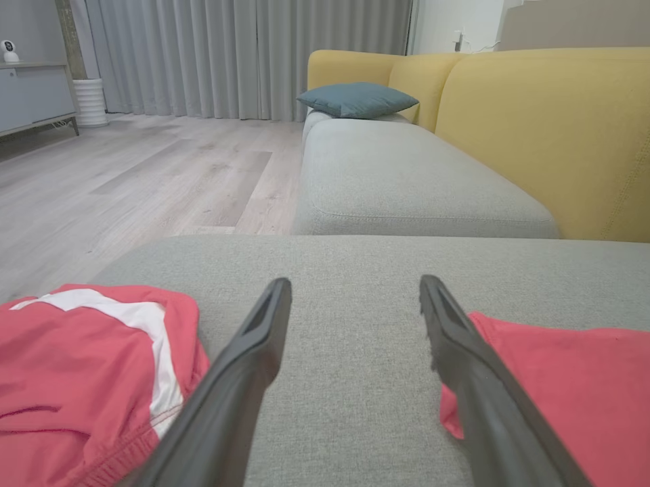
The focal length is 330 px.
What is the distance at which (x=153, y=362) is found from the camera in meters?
0.22

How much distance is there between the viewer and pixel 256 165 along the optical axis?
2.11m

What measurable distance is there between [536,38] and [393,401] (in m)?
1.65

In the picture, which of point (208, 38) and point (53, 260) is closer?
point (53, 260)

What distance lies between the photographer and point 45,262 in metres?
1.08

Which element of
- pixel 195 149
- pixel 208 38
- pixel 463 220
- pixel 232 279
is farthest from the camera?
pixel 208 38

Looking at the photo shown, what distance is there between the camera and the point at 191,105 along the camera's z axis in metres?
3.58

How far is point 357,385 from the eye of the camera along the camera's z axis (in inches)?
9.42

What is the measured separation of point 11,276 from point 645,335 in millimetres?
1407

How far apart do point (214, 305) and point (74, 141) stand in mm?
2794

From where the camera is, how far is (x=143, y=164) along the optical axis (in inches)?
80.55

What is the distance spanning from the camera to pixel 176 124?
3.19 meters

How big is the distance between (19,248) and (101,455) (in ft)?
4.34

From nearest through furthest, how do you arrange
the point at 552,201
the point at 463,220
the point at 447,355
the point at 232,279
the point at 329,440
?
1. the point at 447,355
2. the point at 329,440
3. the point at 232,279
4. the point at 463,220
5. the point at 552,201

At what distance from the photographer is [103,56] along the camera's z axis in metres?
3.36

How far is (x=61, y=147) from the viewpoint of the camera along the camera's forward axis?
232.1 cm

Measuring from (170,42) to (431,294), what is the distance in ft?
13.28

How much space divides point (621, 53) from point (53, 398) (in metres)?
1.02

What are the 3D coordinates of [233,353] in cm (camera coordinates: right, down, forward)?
(-2.1, 2.5, 7.6)

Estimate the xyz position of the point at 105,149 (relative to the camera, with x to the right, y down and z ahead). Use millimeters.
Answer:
(-1448, -619, 2302)

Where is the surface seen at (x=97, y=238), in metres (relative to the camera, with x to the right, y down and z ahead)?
(-0.800, -0.017, 1.222)

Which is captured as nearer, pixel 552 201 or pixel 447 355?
pixel 447 355

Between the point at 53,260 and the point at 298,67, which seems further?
the point at 298,67
